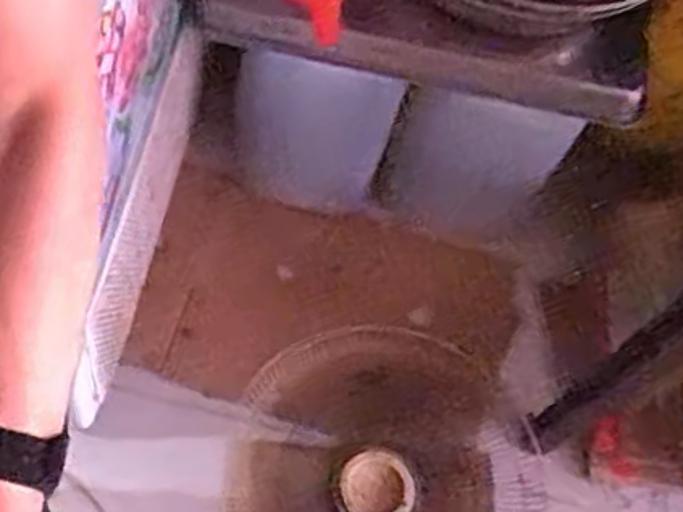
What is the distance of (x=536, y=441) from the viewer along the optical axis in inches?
54.81

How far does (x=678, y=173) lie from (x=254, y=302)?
62.2 cm

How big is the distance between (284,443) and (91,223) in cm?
99.5

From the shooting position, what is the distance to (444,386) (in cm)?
142.7

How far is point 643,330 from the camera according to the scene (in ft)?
4.501

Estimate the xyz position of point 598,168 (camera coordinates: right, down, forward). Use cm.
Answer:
(36.2, -12.7, 144.8)

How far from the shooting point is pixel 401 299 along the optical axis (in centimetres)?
148.4

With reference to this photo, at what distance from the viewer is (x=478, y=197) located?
4.394ft

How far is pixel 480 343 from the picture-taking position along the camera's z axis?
4.753 ft

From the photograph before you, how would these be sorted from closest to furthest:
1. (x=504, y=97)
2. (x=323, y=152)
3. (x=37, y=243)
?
(x=37, y=243), (x=504, y=97), (x=323, y=152)

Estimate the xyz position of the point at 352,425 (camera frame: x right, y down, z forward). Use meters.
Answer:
(0.008, 0.242, 1.391)

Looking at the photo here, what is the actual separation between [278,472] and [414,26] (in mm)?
632

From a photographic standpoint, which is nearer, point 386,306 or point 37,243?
point 37,243

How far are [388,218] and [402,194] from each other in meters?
0.045

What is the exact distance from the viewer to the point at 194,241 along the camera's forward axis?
4.827ft

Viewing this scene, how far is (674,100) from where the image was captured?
53.22 inches

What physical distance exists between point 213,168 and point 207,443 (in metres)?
0.423

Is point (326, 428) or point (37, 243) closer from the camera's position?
point (37, 243)

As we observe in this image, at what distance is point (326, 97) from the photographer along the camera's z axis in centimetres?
140.5

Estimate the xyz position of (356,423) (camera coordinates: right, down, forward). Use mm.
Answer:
(13, 240, 1392)

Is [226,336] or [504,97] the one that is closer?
[504,97]

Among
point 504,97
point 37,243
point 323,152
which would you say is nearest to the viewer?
point 37,243

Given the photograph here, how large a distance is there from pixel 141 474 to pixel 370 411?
0.339 metres
